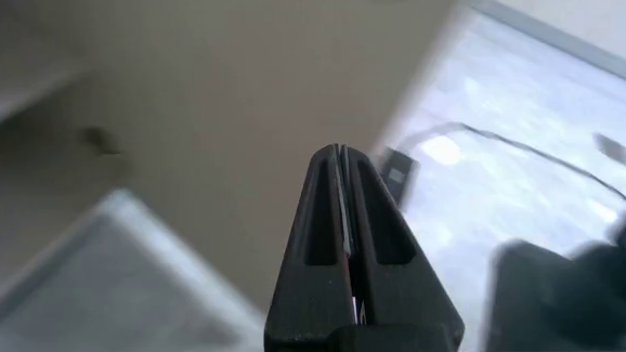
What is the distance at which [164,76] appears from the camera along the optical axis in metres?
0.433

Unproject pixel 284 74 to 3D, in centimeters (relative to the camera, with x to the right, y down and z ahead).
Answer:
(-3.2, -11.3, 39.3)

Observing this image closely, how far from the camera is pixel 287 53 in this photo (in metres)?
0.373

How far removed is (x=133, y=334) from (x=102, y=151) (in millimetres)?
337

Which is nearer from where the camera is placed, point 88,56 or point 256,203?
point 88,56

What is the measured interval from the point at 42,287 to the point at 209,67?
55.3 centimetres

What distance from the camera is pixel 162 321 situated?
2.198 ft

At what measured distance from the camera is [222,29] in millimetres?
367

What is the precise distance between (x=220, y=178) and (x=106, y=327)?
36.1 cm

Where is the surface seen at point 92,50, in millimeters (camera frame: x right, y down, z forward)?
(-269, -153, 426)

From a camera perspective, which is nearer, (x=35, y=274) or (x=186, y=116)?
(x=186, y=116)

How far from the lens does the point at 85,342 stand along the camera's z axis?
614mm

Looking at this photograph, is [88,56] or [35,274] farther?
[35,274]

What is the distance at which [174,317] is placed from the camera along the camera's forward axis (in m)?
0.679

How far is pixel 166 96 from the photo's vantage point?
0.458 meters

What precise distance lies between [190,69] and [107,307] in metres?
0.502

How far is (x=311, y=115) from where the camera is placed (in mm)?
426

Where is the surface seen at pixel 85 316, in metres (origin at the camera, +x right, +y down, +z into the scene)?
(-0.415, 0.256, 0.637)

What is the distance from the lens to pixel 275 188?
0.557 metres

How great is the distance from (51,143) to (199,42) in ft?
1.540

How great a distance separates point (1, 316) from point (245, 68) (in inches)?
24.38
